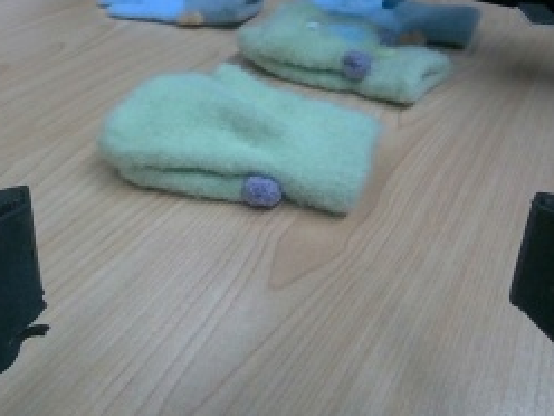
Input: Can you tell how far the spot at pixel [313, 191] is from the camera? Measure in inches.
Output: 7.5 inches
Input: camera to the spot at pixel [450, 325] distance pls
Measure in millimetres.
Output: 160 millimetres
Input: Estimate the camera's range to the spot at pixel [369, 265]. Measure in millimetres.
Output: 178 millimetres
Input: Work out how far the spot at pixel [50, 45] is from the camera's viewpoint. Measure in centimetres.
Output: 30.5 centimetres
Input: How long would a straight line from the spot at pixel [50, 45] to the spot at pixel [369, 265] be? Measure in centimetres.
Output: 25.7 centimetres
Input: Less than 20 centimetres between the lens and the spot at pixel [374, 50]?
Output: No
